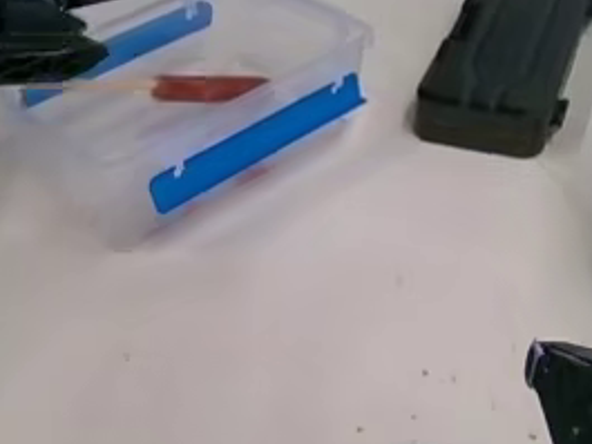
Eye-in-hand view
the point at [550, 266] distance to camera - 471 mm
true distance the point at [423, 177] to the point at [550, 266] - 97 mm
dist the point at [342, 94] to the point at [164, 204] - 137 mm
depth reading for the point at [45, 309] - 461 mm
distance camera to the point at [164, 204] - 466 mm
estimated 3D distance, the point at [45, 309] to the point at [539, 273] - 258 mm
